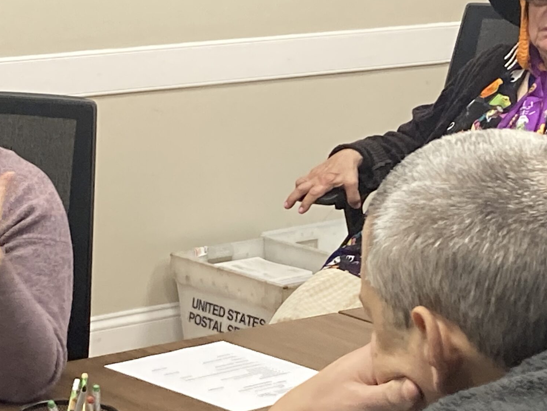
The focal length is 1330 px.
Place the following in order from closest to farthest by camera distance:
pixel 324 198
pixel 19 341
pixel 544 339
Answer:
pixel 544 339 → pixel 19 341 → pixel 324 198

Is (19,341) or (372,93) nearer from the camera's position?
(19,341)

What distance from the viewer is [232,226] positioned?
392cm

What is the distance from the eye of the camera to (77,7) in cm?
346

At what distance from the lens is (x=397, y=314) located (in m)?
1.00

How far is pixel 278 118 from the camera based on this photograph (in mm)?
3940

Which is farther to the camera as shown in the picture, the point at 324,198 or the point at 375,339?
the point at 324,198

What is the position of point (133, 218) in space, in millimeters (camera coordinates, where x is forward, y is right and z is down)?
(3706, -391, 35)

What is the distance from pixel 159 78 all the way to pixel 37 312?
210cm

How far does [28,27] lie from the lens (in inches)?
133

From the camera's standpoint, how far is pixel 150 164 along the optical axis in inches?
146

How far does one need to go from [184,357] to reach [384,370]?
2.39 ft

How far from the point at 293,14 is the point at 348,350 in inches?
88.0

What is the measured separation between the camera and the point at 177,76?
3664mm

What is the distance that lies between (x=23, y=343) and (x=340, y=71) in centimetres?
258

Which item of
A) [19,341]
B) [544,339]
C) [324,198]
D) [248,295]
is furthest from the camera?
[248,295]

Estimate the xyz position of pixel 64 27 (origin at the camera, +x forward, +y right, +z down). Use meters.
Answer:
(3.44, -0.55, -0.46)

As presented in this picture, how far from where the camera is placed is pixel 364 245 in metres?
1.03

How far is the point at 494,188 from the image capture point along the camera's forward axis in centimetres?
93

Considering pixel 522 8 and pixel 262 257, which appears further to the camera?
pixel 262 257

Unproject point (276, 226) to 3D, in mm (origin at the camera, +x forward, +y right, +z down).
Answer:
(4031, 8, 64)

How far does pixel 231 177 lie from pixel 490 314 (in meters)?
2.97

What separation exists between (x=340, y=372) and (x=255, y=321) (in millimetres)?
2393
